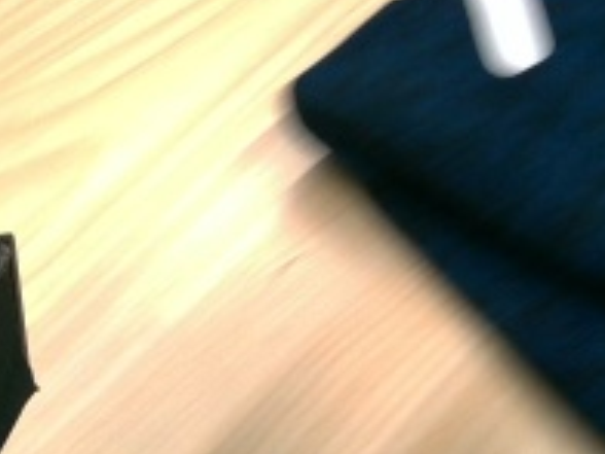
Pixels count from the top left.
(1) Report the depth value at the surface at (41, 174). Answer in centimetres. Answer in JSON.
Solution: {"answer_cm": 16.5}
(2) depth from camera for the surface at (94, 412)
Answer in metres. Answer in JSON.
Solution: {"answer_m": 0.138}
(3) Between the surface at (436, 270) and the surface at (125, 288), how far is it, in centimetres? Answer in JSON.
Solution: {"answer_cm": 7.0}
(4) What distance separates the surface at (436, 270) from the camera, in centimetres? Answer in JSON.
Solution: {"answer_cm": 15.1}
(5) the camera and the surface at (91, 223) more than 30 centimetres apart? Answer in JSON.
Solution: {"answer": false}
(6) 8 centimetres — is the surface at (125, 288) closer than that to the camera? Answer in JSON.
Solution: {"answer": false}
